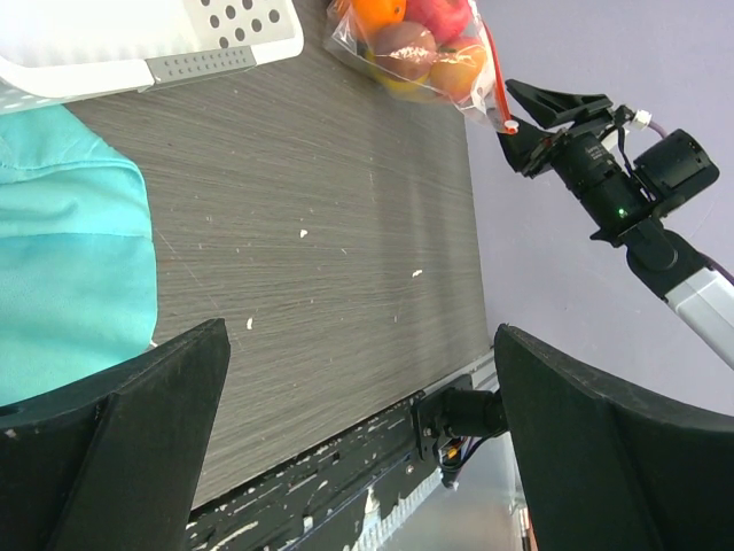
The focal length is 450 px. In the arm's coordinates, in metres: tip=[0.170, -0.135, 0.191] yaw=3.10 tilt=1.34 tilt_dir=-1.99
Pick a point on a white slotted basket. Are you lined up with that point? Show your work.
White slotted basket: at (70, 51)
Spot straight below the gripper: (99, 348)
Gap right in the image ≈ -0.036 m
Gap up in the image ≈ 0.166 m
Image right, in the arm's axes = (cos(yaw), sin(yaw)) = (cos(3.10), sin(3.10)) = (-0.999, 0.042)
Image up, in the arm's axes = (-sin(yaw), cos(yaw)) = (-0.042, -0.999)
Move = gap right · image right + gap up · image up = -0.036 · (-0.999, 0.042) + 0.166 · (-0.042, -0.999) = (0.029, -0.167) m
Goal = tip + move = (0.170, -0.135) + (0.029, -0.167) = (0.199, -0.302) m
Length of the move = √(0.029² + (-0.167)²) = 0.169 m
Lined up (within 0.02 m)? 0.169 ≥ 0.02, so no
